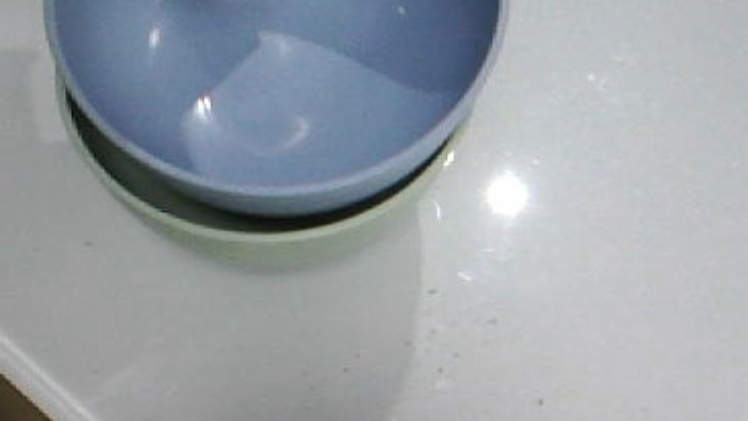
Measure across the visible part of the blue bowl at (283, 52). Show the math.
True size ≈ 13.3 cm
Edge pixels: (50, 37), (497, 37)
Size in pixels = 497 - 50 = 447 px
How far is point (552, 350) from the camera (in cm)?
34.5
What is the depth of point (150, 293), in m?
0.35
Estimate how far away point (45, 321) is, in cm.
34.9
